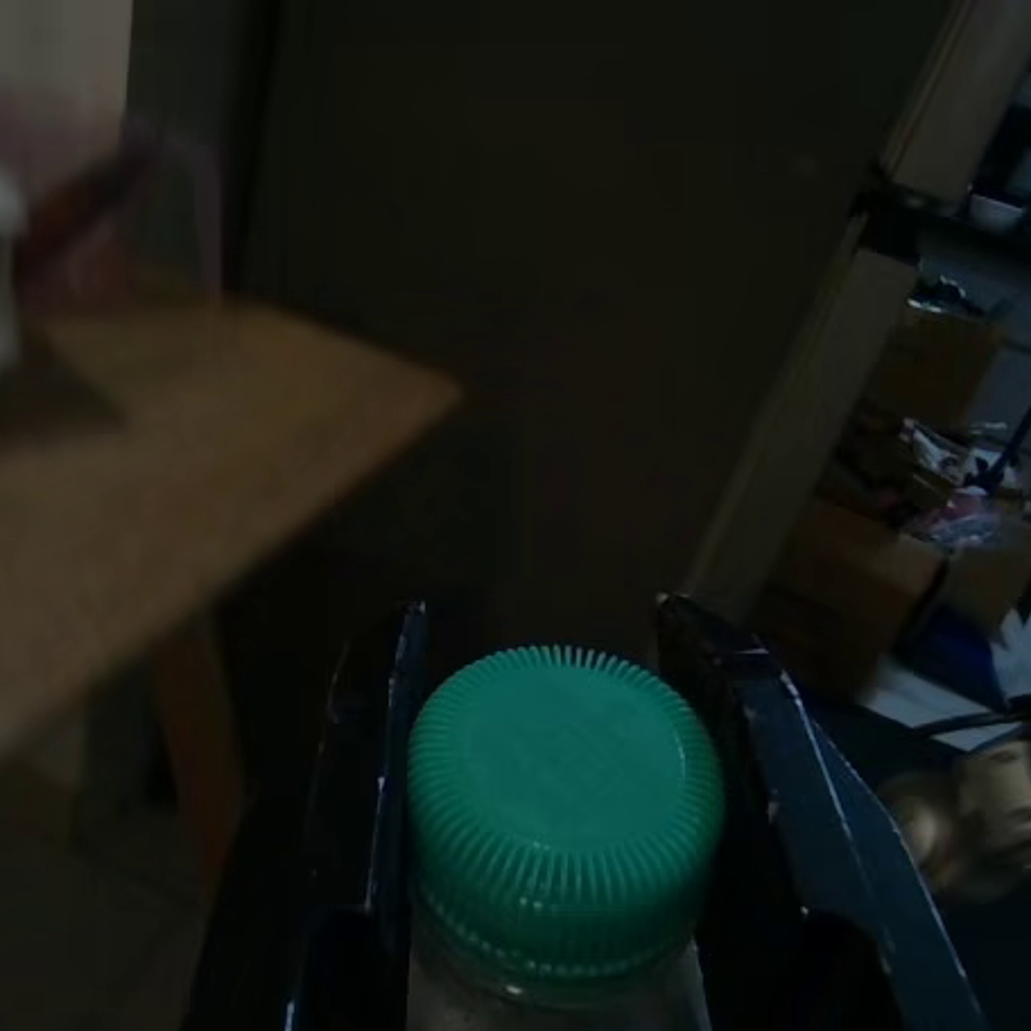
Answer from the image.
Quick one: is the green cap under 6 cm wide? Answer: yes
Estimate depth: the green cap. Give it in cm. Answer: 7.5 cm
